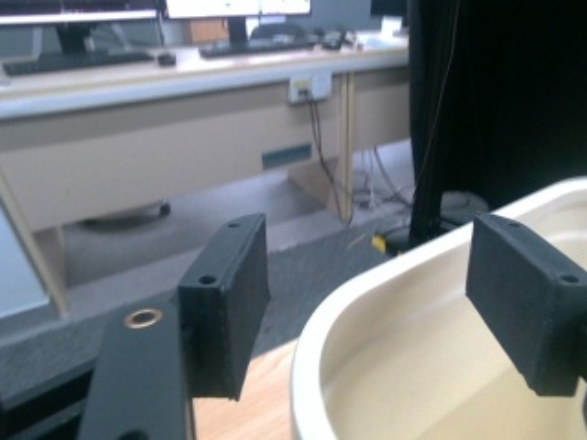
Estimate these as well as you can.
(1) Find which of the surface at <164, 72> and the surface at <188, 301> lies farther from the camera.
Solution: The surface at <164, 72>.
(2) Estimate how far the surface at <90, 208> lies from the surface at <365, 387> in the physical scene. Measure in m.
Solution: ~1.37 metres.
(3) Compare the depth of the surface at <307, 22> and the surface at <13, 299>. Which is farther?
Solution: The surface at <307, 22>.
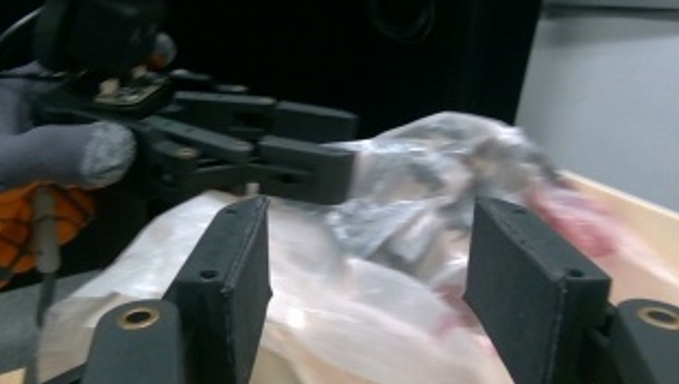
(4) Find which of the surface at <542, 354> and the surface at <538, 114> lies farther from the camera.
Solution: The surface at <538, 114>.
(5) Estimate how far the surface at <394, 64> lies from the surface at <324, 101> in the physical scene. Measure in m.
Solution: ~0.27 metres.
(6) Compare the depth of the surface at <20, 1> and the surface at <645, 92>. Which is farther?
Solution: The surface at <645, 92>.
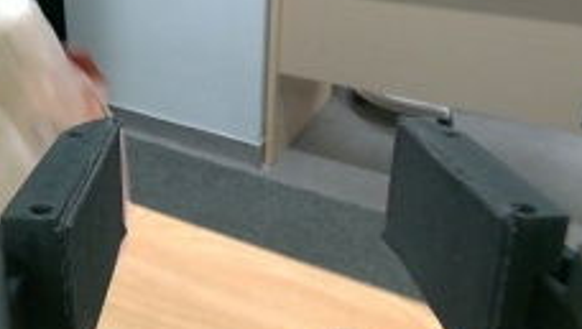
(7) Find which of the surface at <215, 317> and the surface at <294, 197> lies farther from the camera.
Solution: The surface at <294, 197>.
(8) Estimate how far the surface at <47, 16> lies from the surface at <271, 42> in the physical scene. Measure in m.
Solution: ~0.65 metres.
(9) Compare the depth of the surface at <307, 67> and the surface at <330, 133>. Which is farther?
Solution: The surface at <330, 133>.
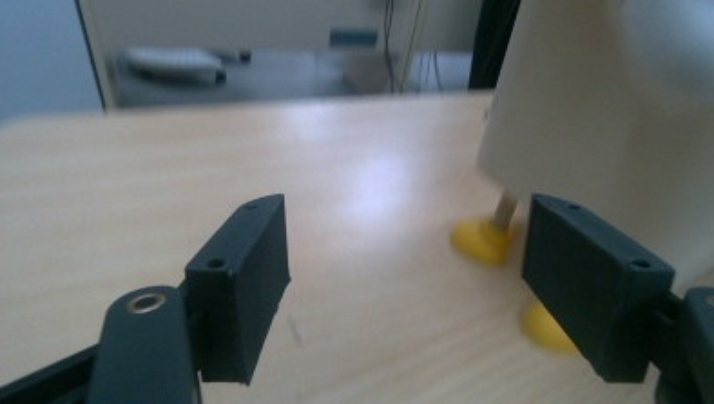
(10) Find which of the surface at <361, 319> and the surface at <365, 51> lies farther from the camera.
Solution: The surface at <365, 51>.
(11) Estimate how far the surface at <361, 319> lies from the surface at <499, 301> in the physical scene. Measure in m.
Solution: ~0.10 metres.
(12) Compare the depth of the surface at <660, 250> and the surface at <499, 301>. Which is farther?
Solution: The surface at <499, 301>.
